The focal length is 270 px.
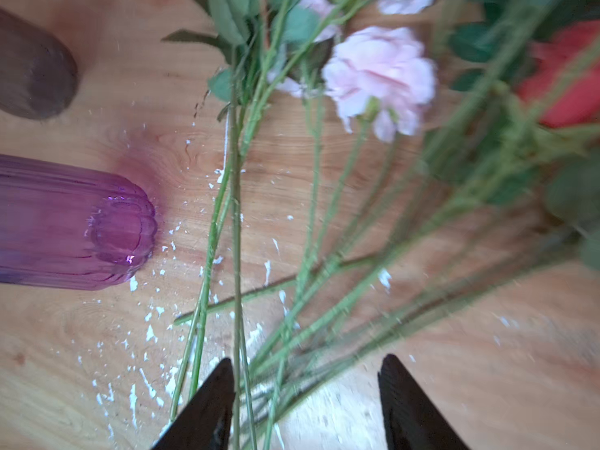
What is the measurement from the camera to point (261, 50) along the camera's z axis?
221mm

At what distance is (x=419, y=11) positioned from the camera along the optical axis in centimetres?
22.5

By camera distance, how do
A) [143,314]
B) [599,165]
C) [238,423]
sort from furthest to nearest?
[143,314] → [238,423] → [599,165]

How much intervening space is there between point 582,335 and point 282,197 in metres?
0.24

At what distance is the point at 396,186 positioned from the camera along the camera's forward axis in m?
0.23

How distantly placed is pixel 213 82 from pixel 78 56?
211 millimetres

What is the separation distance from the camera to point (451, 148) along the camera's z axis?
0.645 ft

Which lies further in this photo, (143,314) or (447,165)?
(143,314)

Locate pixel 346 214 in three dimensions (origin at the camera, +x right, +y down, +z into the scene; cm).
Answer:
(4.0, -0.9, 23.6)

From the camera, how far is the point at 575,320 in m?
0.18

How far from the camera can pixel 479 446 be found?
196 millimetres

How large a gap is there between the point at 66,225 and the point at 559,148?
348 mm

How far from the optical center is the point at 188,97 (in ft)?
0.96

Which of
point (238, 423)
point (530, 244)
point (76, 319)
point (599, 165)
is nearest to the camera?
point (599, 165)

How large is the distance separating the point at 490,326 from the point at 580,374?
58 mm

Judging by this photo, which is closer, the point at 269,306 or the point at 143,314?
the point at 269,306

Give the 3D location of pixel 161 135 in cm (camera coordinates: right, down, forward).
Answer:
(-15.2, -9.2, 30.0)

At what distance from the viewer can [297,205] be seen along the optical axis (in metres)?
0.25

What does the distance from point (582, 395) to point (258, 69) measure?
33.4 centimetres

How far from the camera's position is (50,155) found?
34.6 centimetres

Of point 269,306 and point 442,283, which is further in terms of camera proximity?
point 269,306

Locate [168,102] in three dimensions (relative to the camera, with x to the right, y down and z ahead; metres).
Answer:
(-0.145, -0.127, 0.301)

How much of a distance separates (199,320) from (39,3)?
1.557ft
